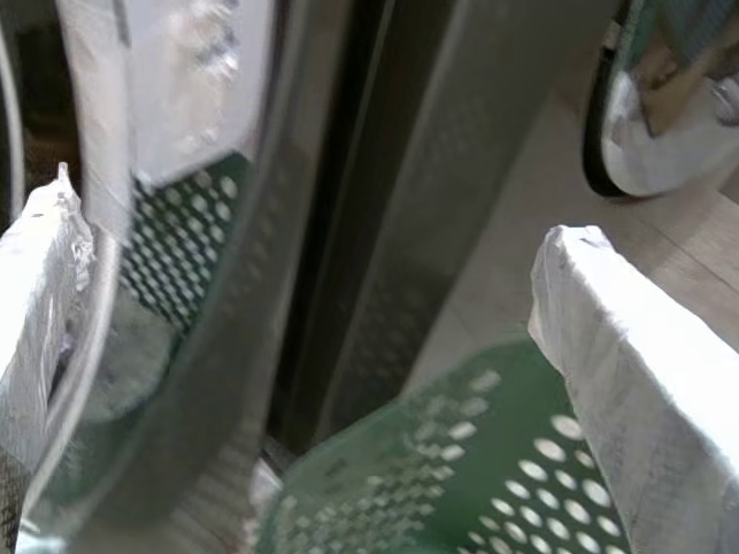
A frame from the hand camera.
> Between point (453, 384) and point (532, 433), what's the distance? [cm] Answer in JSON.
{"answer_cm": 7.6}
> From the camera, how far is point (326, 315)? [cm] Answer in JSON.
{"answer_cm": 39.9}
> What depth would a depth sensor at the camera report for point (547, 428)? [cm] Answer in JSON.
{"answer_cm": 47.2}
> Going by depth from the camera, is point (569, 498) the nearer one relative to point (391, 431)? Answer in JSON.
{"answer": false}
